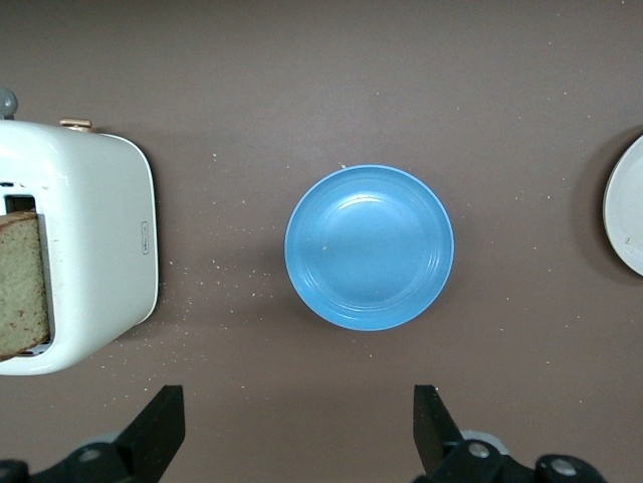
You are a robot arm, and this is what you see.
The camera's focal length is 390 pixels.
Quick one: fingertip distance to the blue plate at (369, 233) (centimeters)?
32.3 centimeters

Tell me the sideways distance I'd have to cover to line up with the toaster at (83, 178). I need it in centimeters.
left 19.9 centimeters

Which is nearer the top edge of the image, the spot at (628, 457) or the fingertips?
the fingertips

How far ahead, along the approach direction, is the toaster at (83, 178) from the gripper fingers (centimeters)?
17.9 centimeters

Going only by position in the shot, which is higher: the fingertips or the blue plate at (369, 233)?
the blue plate at (369, 233)

